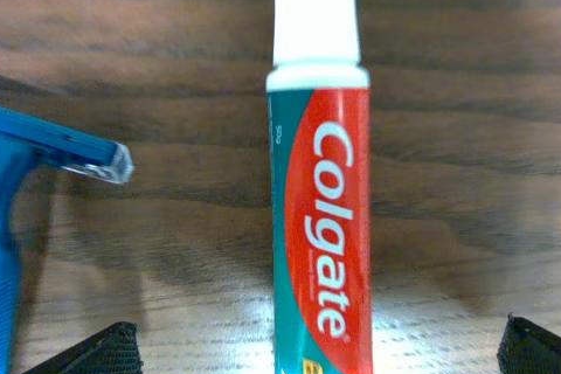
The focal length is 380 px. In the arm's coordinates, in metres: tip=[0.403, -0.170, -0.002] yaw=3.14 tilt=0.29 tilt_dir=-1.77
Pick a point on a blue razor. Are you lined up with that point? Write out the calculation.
Blue razor: pixel (25, 142)
Where the gripper would land: (309, 340)
Gap right in the image ≈ -0.061 m
Gap up in the image ≈ 0.049 m
Image right, in the arm's axes = (cos(yaw), sin(yaw)) = (cos(3.14), sin(3.14)) = (-1.000, 0.002)
Image up, in the arm's axes = (-sin(yaw), cos(yaw)) = (-0.002, -1.000)
Move = gap right * image right + gap up * image up = -0.061 * (-1.000, 0.002) + 0.049 * (-0.002, -1.000) = (0.061, -0.049) m
Goal = tip + move = (0.403, -0.170) + (0.061, -0.049) = (0.464, -0.219) m
Distance to move = sqrt(0.061^2 + (-0.049)^2) = 0.078 m
Lined up (within 0.02 m)? 0.078 >= 0.02, so no
